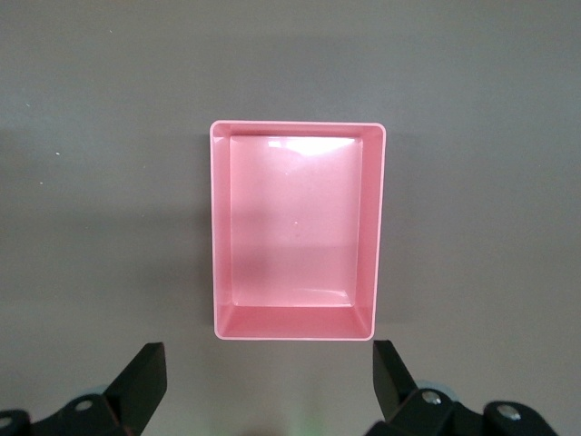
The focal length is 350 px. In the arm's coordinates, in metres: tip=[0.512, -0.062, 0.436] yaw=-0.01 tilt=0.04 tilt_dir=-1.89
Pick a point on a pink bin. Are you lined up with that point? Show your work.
Pink bin: at (297, 186)
Where the gripper would land: (287, 214)
Gap right in the picture ~ 0.018 m
Gap up in the picture ~ 0.046 m
Picture right, in the arm's axes = (cos(yaw), sin(yaw)) = (cos(-0.01), sin(-0.01)) = (1.000, -0.010)
Picture up, in the arm's axes = (-sin(yaw), cos(yaw)) = (0.010, 1.000)
Move = gap right * picture right + gap up * picture up = 0.018 * (1.000, -0.010) + 0.046 * (0.010, 1.000) = (0.018, 0.046) m
New position = tip + move = (0.512, -0.062) + (0.018, 0.046) = (0.530, -0.016) m
Distance to move = sqrt(0.018**2 + 0.046**2) = 0.049 m
Lined up (within 0.02 m)? 0.049 >= 0.02, so no
